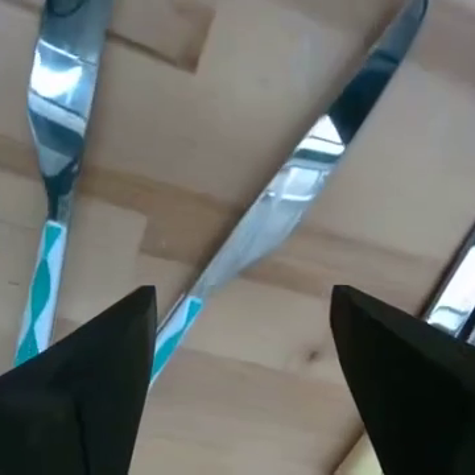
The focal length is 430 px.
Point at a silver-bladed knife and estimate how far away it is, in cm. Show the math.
Location: (264, 228)
Edge pixels: (273, 178), (309, 205)
Size in pixels = √((309 - 273)² + (205 - 178)²) = 45 px
True size ≈ 1.5 cm
Distance = focal length × true size / size in pixels = 430 × 1.5 / 45 = 14.3 cm
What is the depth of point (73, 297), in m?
0.15
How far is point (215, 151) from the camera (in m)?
0.14
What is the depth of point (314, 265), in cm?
15.2
